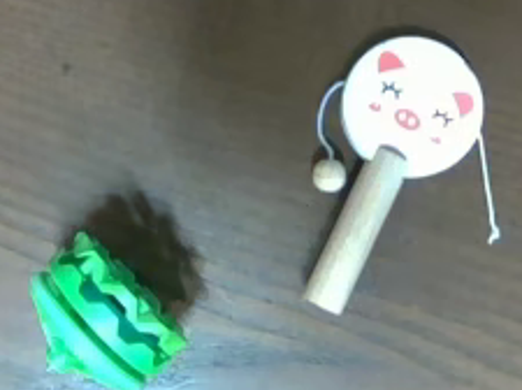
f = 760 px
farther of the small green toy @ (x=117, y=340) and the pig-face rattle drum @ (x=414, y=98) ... The pig-face rattle drum.
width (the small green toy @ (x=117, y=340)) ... 5 centimeters.
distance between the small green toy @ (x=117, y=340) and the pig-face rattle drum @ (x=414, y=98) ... 13 centimeters.
